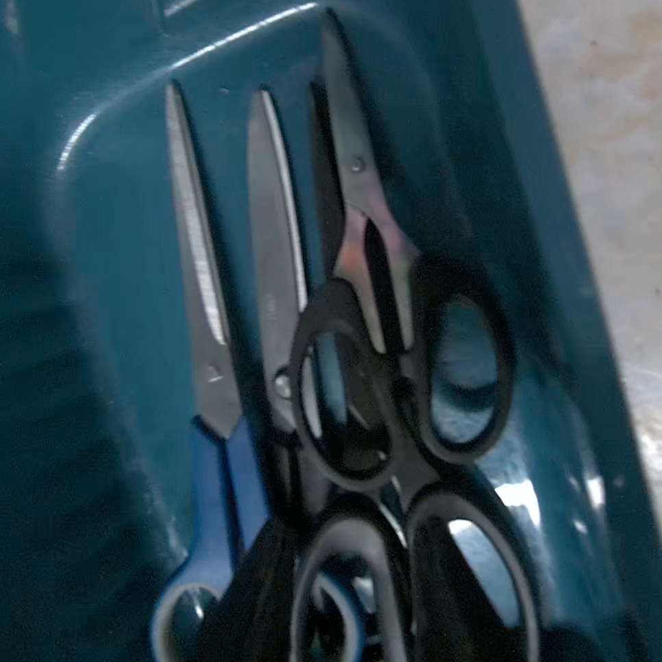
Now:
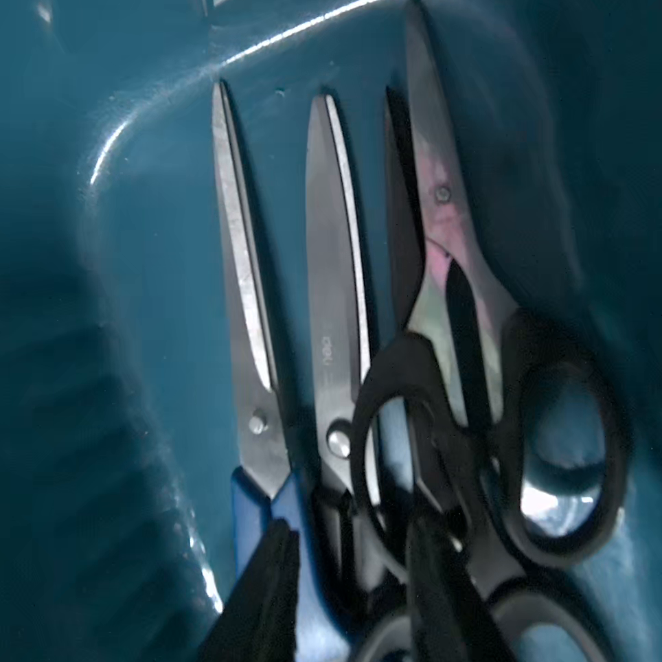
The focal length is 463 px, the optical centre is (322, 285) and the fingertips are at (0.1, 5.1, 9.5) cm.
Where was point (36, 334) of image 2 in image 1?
[7, 307]
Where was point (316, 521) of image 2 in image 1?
[267, 458]
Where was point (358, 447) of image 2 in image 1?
[296, 380]
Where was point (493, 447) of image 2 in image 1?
[406, 370]
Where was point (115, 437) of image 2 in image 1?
[83, 405]
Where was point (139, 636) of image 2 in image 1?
[107, 589]
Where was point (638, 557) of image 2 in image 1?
[527, 455]
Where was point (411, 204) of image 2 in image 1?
[333, 176]
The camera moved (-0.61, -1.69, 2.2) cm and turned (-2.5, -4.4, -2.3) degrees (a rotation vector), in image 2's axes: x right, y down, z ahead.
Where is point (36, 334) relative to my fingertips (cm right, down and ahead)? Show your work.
In image 1: (7, 307)
Lens distortion: small
Corrected for the turn = (7, 307) rotated by (2.5, 4.4, 2.3) degrees = (56, 275)
Disparity in y = 275 − 334 = -59 px
Pixels from centre = 275 − 285 = -10 px
Depth = (focal length × move down − pixels from centre × move ahead) ÷ disparity = (463 × (-1.69) − (-10) × 2.2) ÷ (-59) = (-782.47 − (-22)) ÷ (-59) = -760.47 ÷ (-59) = 12.9 cm
Right of the camera = (x − centre x) × depth ÷ focal length = (36 − 322) × 12.9 ÷ 463 = -8.0 cm
Down from the camera = (y − centre y) × depth ÷ focal length = (334 − 285) × 12.9 ÷ 463 = 1.4 cm
Offset = (right, down, depth) − fingertips = (-8.0, 1.4, 12.9) − (0.1, 5.1, 9.5) = (-8.1, -3.7, 3.4) cm
Between the fingers? no
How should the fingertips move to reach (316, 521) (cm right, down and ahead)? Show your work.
In image 1: (267, 458)
Lens distortion: small
Corrected for the turn = (267, 458) rotated by (2.5, 4.4, 2.3) degrees = (297, 433)
Disparity in y = 433 − 521 = -88 px
Pixels from centre = 433 − 285 = 148 px
Depth = (focal length × move down − pixels from centre × move ahead) ÷ disparity = (463 × (-1.69) − 148 × 2.2) ÷ (-88) = (-782.47 − 325.6) ÷ (-88) = -1108.07 ÷ (-88) = 12.6 cm
Right of the camera ≈ -0.2 cm
Down from the camera ≈ 6.0 cm
Offset = (right, down, depth) − fingertips = (-0.2, 6.0, 12.6) − (0.1, 5.1, 9.5) = (-0.3, 0.9, 3.1) cm
Between the fingers? no
